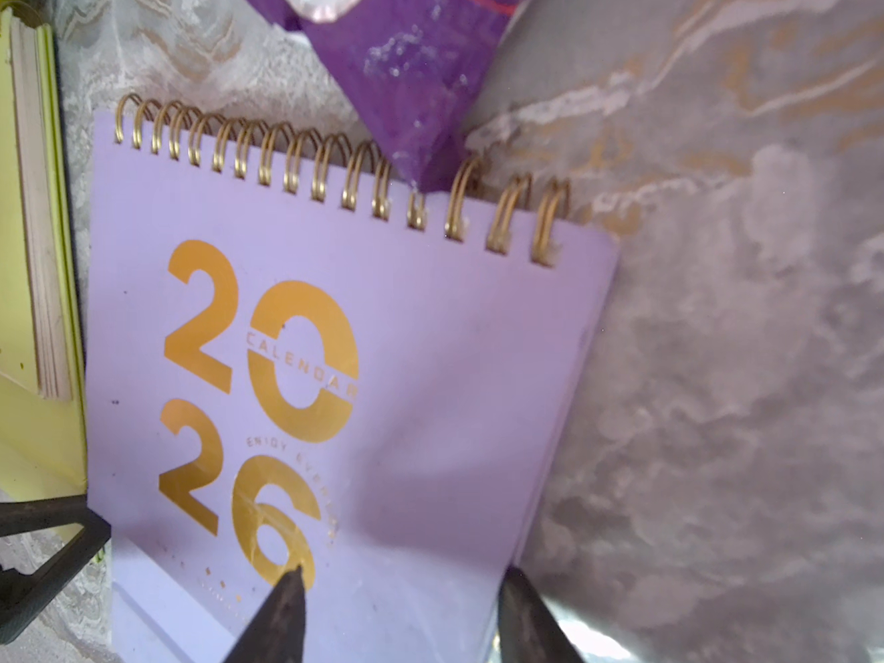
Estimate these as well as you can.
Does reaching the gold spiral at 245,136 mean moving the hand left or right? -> left
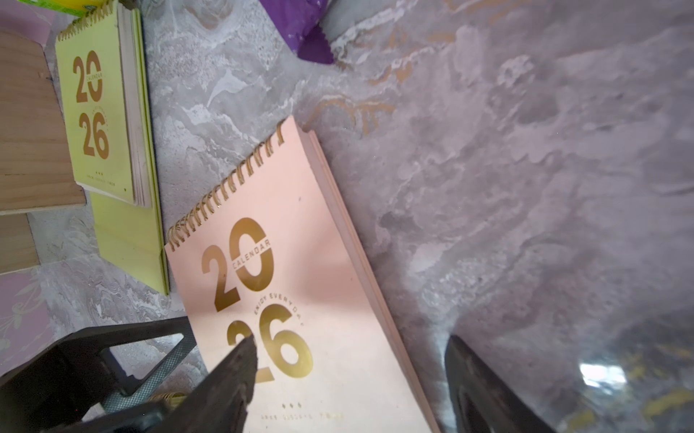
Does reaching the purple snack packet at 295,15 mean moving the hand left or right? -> left
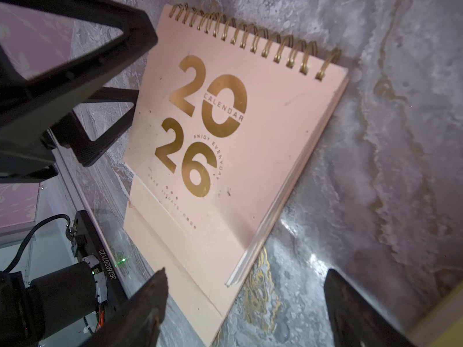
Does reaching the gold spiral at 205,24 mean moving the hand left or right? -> left
